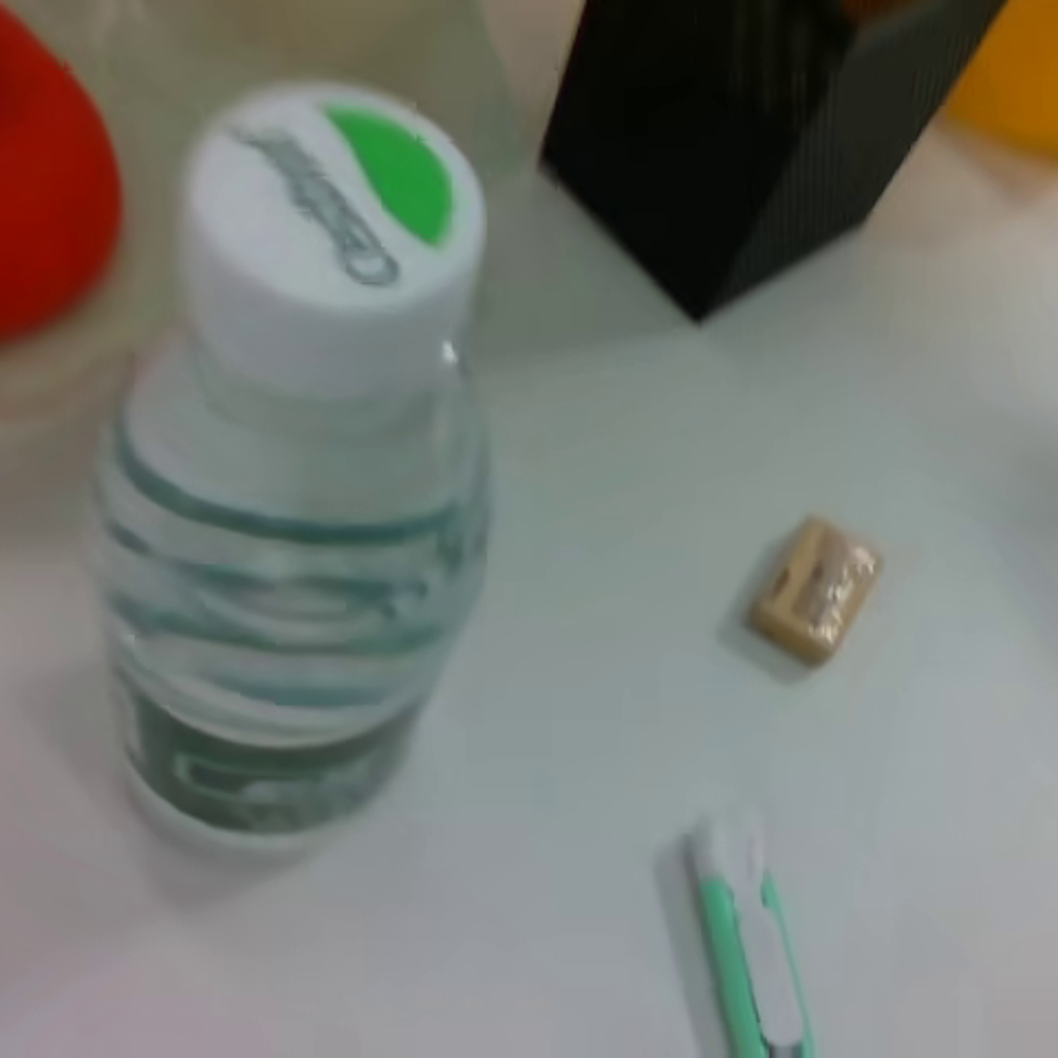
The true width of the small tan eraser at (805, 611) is 21 millimeters.
